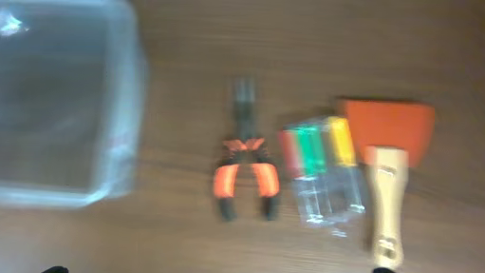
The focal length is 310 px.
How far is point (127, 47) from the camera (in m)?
0.382
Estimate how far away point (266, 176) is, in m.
0.348
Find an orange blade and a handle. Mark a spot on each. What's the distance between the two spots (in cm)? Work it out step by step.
Orange blade: pixel (389, 124), depth ≈ 34.7 cm
Handle: pixel (389, 158), depth ≈ 33.8 cm
Offset in the image plane ≈ 4.0 cm
Depth offset = 34.7 - 33.8 = 0.9 cm
Straight-line distance = √(offset in the image plane² + depth offset²) = √(4.0² + 0.9²) = 4.1 cm
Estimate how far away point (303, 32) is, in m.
0.377
